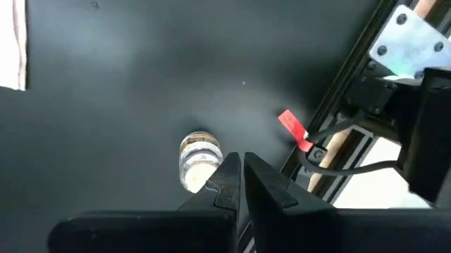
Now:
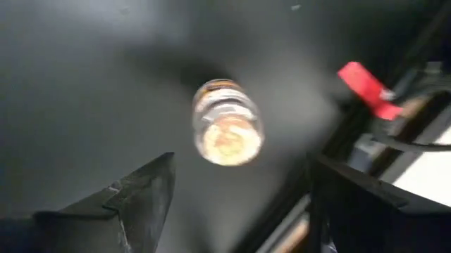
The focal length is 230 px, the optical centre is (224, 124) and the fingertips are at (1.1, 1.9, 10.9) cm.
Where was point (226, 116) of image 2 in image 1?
[199, 161]
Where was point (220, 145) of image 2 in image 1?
[195, 180]
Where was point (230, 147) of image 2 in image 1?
[202, 181]
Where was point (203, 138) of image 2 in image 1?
[185, 176]
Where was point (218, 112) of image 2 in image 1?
[193, 158]
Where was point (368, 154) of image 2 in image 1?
[308, 178]
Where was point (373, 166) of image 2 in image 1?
[315, 188]
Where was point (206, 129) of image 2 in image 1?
[186, 170]
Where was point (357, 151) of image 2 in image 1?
[300, 176]
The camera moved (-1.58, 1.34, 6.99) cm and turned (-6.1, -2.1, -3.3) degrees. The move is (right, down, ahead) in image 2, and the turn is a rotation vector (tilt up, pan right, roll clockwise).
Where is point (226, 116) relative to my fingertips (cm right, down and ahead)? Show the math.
In image 1: (199, 161)
Lens distortion: small
Without the rotation = (199, 161) rotated by (6.1, 2.1, 3.3) degrees = (206, 135)
Parallax in x = 206 - 226 = -20 px
Pixels from centre = 206 - 224 = -18 px
Depth = (focal length * move right - pixels from centre * move ahead) / parallax = (230 * (-1.58) - (-18) * 6.99) / (-20) = (-363.4 - (-125.82)) / (-20) = -237.58 / (-20) = 11.9 cm
Right of the camera = (x - centre x) * depth / focal length = (226 - 224) * 11.9 / 230 = 0.1 cm
Down from the camera = (y - centre y) * depth / focal length = (116 - 124) * 11.9 / 230 = -0.4 cm
Offset = (right, down, depth) - fingertips = (0.1, -0.4, 11.9) - (1.1, 1.9, 10.9) = (-1.0, -2.3, 1.0) cm
Between the fingers? no
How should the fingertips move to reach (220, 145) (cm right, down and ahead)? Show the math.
In image 1: (195, 180)
Lens distortion: small
Without the rotation = (195, 180) rotated by (6.1, 2.1, 3.3) degrees = (202, 153)
Parallax in x = 202 - 220 = -18 px
Pixels from centre = 202 - 224 = -22 px
Depth = (focal length * move right - pixels from centre * move ahead) / parallax = (230 * (-1.58) - (-22) * 6.99) / (-18) = (-363.4 - (-153.78)) / (-18) = -209.62 / (-18) = 11.6 cm
Right of the camera = (x - centre x) * depth / focal length = (220 - 224) * 11.6 / 230 = -0.2 cm
Down from the camera = (y - centre y) * depth / focal length = (145 - 124) * 11.6 / 230 = 1.1 cm
Offset = (right, down, depth) - fingertips = (-0.2, 1.1, 11.6) - (1.1, 1.9, 10.9) = (-1.3, -0.8, 0.7) cm
Between the fingers? maybe
